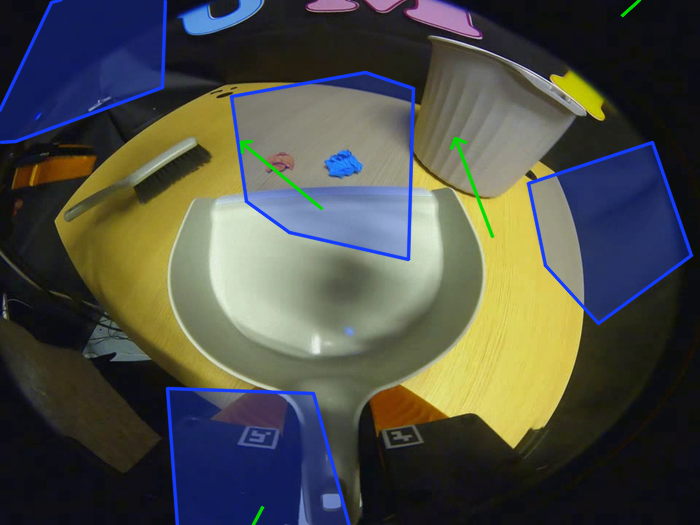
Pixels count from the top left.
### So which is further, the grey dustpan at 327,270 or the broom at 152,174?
broom

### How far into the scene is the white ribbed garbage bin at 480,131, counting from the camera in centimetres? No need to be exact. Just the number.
19

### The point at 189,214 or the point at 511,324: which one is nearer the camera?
point at 189,214

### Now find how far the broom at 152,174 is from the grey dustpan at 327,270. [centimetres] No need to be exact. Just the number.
31

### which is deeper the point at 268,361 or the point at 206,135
point at 206,135

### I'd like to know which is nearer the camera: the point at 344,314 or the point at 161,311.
point at 344,314

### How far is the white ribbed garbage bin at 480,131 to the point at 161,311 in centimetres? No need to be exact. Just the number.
42

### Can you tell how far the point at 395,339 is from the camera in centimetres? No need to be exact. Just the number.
15

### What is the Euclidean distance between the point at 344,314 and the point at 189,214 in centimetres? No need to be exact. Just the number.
15

